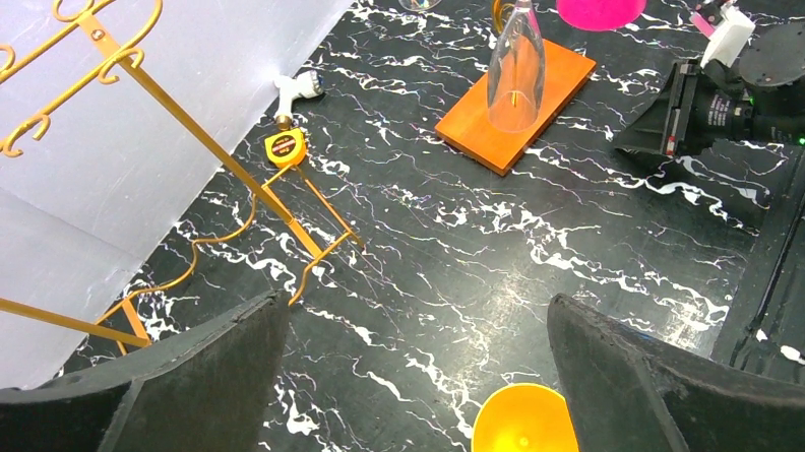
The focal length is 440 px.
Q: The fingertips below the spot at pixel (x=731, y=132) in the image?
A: yes
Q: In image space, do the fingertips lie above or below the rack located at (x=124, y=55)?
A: below
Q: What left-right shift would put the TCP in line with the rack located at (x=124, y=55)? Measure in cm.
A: left by 20.0 cm
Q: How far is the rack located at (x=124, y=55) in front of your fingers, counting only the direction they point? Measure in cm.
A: 20.7 cm
